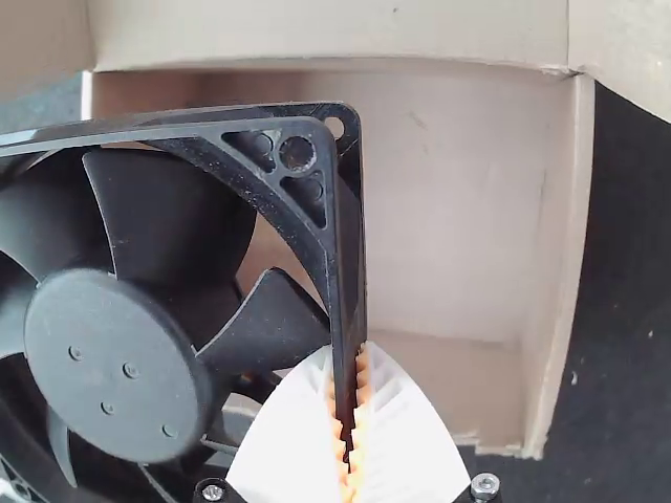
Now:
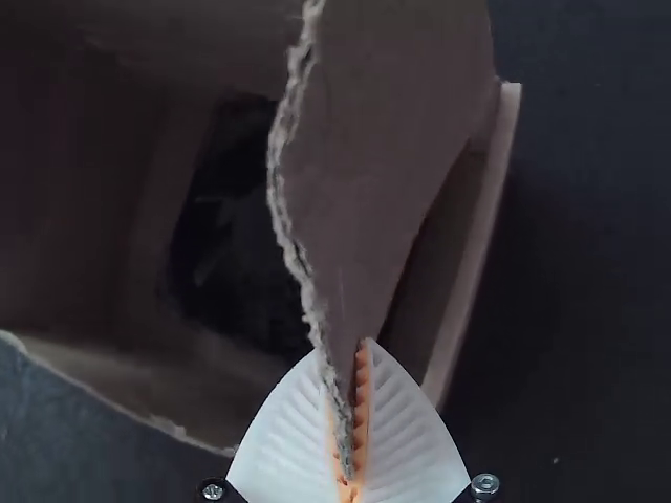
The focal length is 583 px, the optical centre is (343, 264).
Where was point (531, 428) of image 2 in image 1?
[626, 310]
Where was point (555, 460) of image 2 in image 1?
[650, 334]
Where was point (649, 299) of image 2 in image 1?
out of view
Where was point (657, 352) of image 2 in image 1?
out of view
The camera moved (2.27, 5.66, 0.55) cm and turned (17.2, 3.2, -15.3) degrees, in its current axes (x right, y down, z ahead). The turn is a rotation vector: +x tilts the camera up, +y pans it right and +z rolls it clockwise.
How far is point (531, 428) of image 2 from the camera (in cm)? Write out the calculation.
Same point in image 1: (626, 310)
Lens distortion: too large to triangulate
Depth ≈ 22.0 cm
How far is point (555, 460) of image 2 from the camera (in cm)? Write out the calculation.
Same point in image 1: (650, 334)
Lens distortion: too large to triangulate
Depth ≈ 21.5 cm
